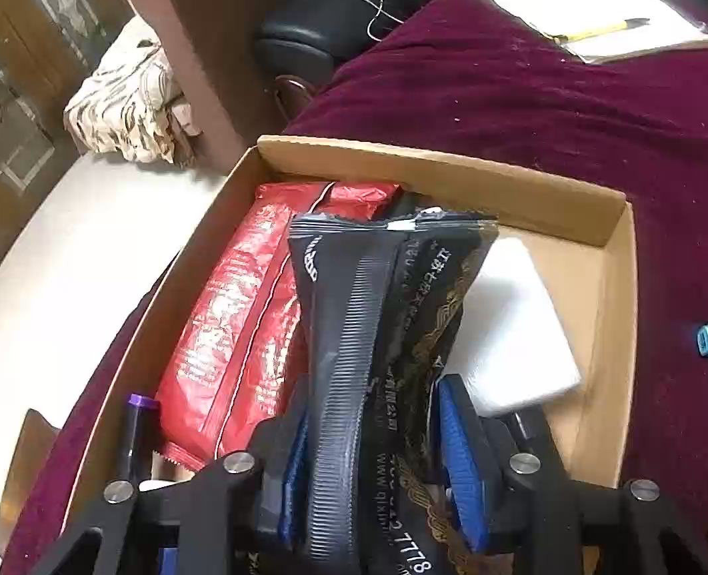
Prompt: Depth estimate for the red pack seen at (230, 339), please. I need it in metres. Answer in a sentence.
Response: The picture puts the red pack seen at (230, 339) at a depth of 0.173 metres.

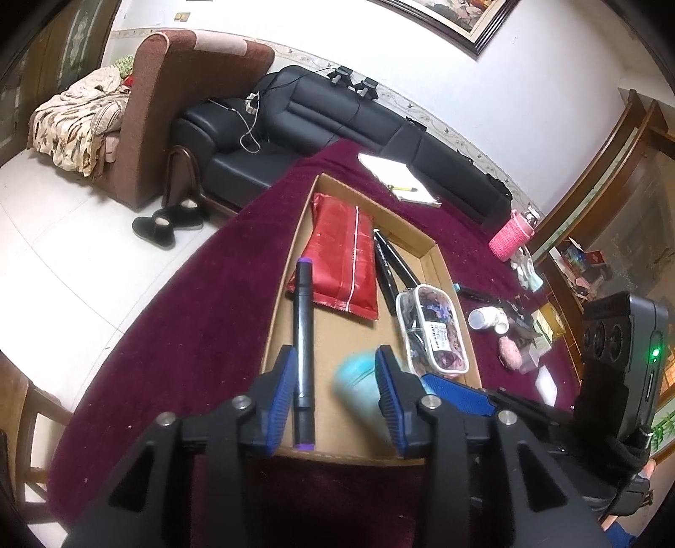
Prompt: Depth estimate for the box seen at (430, 261), please. I need it in metres. Answer in a sentence.
Response: The picture puts the box seen at (430, 261) at a depth of 0.367 metres.

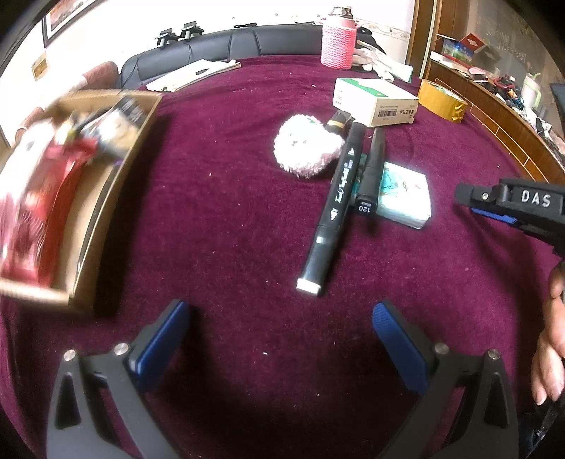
Prompt: Depth estimate for the spot at (296, 254), please. I need it in metres. Answer in a sentence.
Response: The picture puts the spot at (296, 254) at a depth of 0.131 metres.

